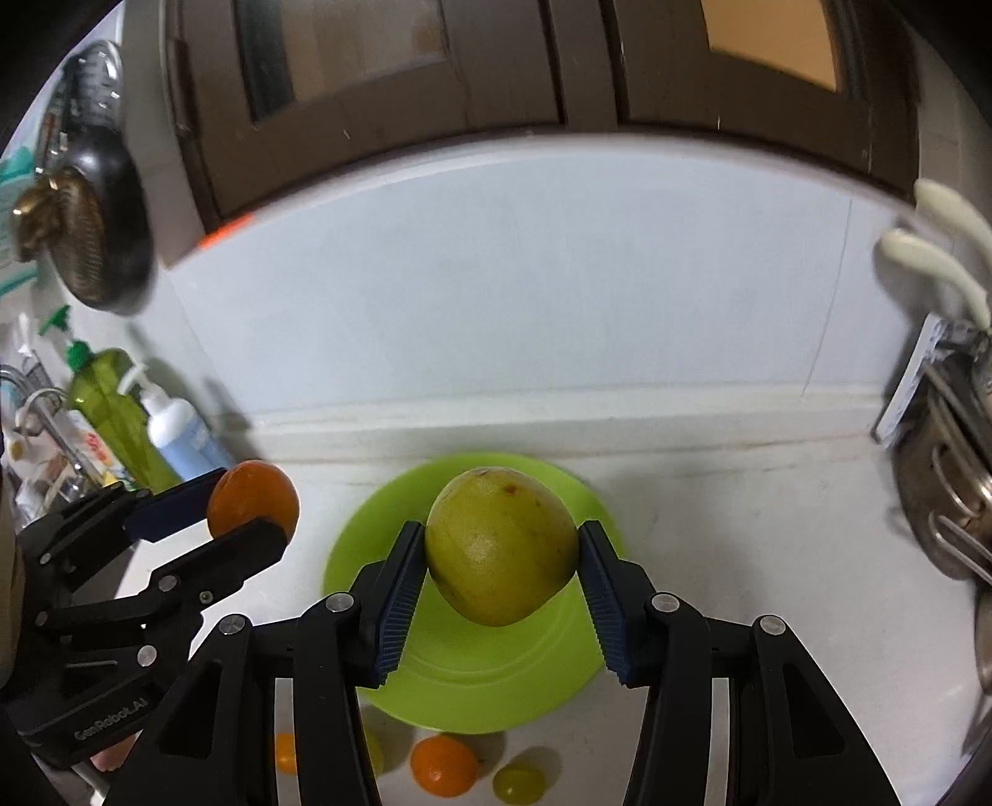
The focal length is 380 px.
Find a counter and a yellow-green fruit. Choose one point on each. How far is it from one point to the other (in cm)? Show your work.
Counter: at (744, 534), depth ≈ 25.3 cm
Yellow-green fruit: at (501, 553), depth ≈ 9.7 cm
Offset across the image ≈ 20.2 cm
Depth offset = 25.3 - 9.7 = 15.6 cm
Straight-line distance = √(offset across the image² + depth offset²) = √(20.2² + 15.6²) = 25.5 cm
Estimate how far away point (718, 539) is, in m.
0.255
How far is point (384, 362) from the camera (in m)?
0.307
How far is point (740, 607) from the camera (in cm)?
21.2
